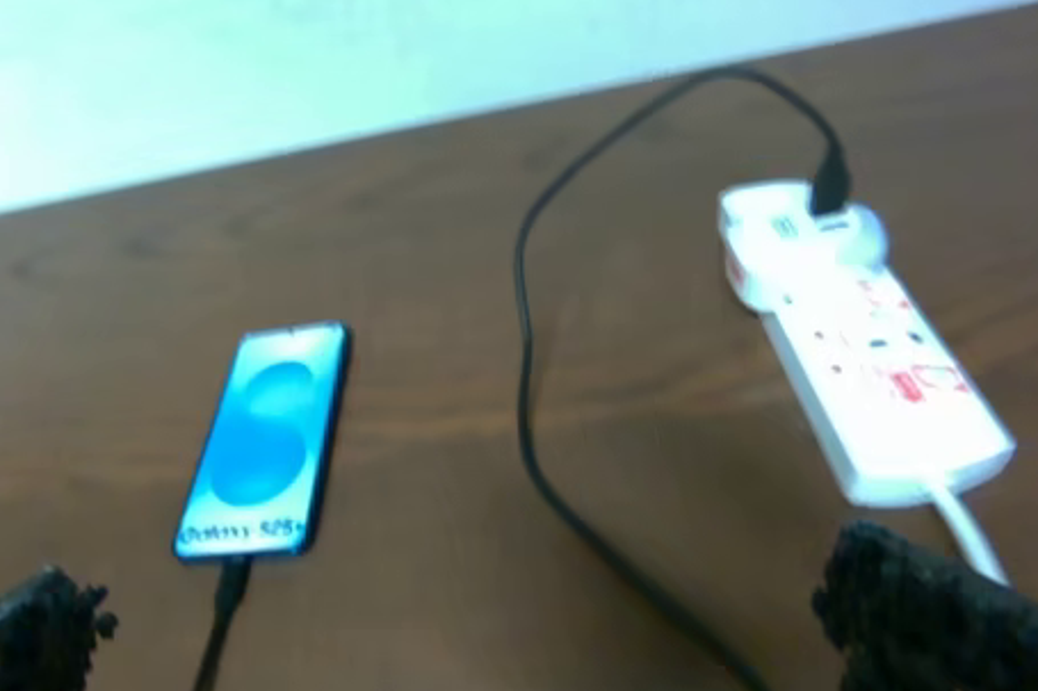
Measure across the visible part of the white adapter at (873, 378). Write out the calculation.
Real size ≈ 6.9 cm
Edge pixels: (809, 418), (939, 338)
Size in the image = √((939 - 809)² + (418 - 338)²) = 153 px
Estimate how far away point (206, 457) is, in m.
0.411
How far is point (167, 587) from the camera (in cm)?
36.6
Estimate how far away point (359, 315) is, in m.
0.477
